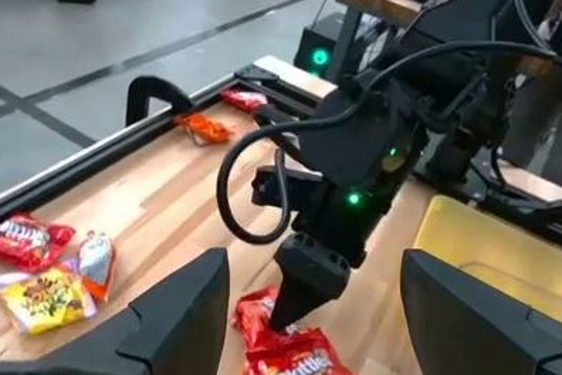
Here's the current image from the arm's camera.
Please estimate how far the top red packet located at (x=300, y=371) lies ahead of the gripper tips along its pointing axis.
About 203 millimeters, forward only.

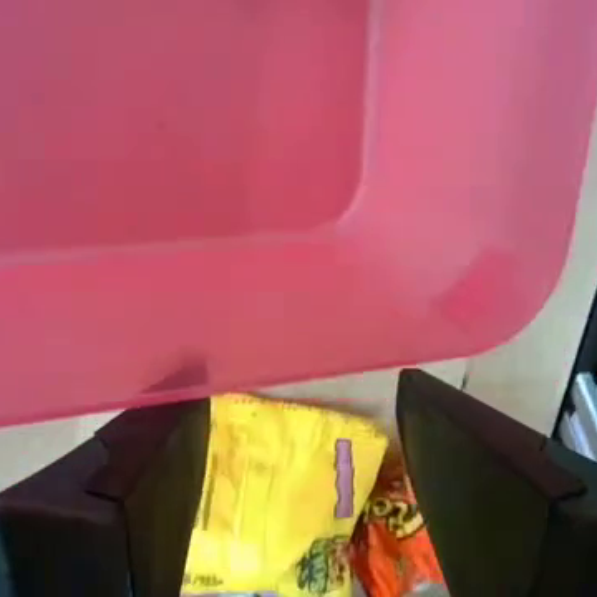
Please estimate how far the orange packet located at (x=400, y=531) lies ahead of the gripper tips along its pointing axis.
About 48 millimeters, forward only.

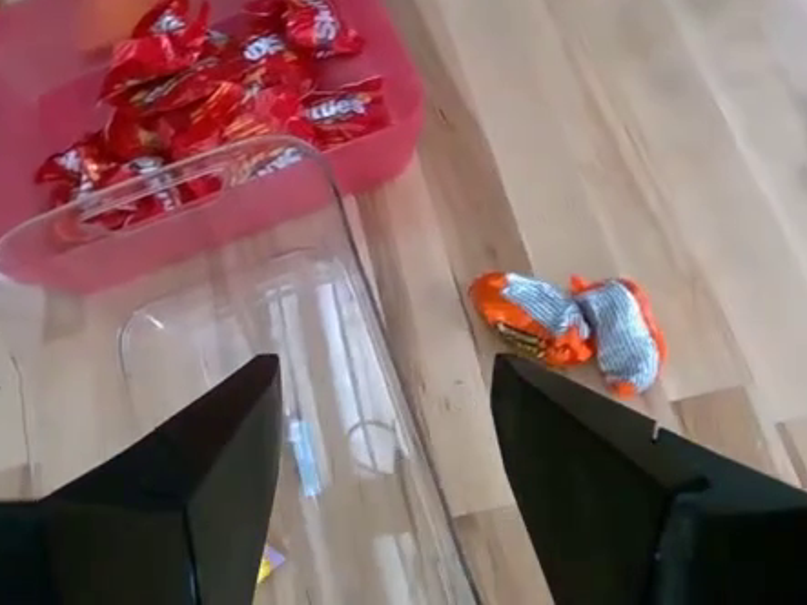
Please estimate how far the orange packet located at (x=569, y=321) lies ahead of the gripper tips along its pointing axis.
About 182 millimeters, forward only.

